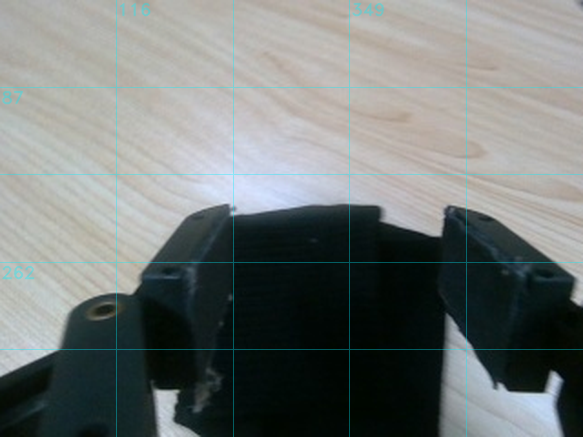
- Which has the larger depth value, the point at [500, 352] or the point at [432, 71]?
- the point at [432, 71]
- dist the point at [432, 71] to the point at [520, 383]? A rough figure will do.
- 200 millimeters
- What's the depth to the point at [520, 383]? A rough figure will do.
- 74 millimeters
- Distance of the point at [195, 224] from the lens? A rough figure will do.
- 92 millimeters
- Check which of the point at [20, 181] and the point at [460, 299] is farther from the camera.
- the point at [20, 181]
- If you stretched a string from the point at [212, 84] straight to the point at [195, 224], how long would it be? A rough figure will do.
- 167 millimeters
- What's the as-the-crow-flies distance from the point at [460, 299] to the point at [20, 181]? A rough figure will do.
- 218 millimeters
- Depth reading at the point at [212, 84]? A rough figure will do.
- 235 millimeters
